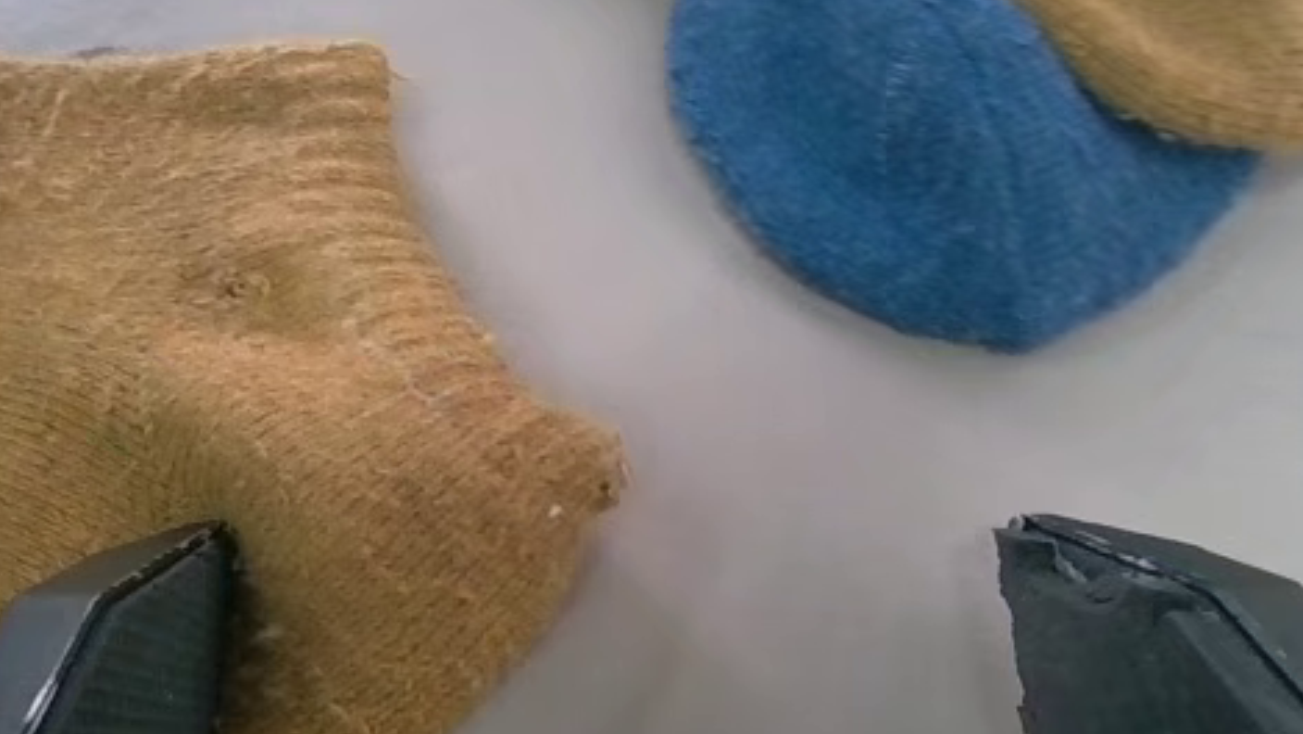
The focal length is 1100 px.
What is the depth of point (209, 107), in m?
0.12
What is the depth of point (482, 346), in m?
0.11
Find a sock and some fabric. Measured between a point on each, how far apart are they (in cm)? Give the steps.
Sock: at (884, 118), depth ≈ 12.1 cm
Fabric: at (65, 307), depth ≈ 10.8 cm
Difference in the image plane ≈ 8.8 cm
Depth difference = 12.1 - 10.8 = 1.3 cm
Distance = √(difference in the image plane² + depth difference²) = √(8.8² + 1.3²) = 8.9 cm
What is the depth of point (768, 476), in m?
0.11
